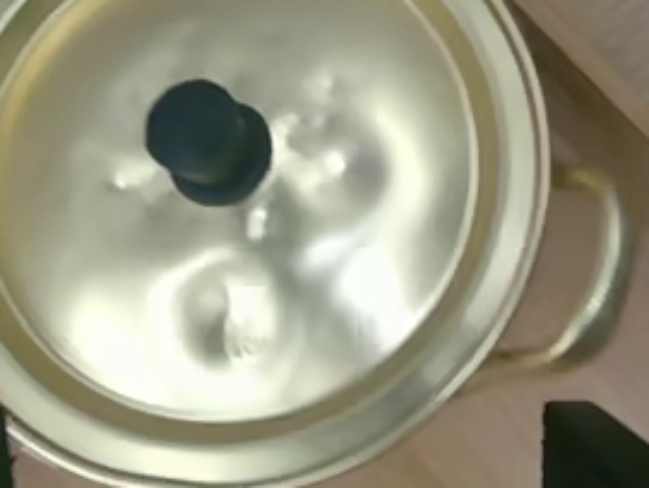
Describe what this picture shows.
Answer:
A gold-coloured metal pot with a dented lid and a dark knob sits on a brownish surface, seen from above, with dark gripper parts at the lower edges.
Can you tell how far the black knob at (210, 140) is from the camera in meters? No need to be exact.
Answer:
0.22 m
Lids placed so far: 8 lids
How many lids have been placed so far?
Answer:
So far, 8 lids have been placed.
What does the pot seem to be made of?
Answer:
It seems to be made of shiny, gold-toned metal.
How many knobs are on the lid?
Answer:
Just one
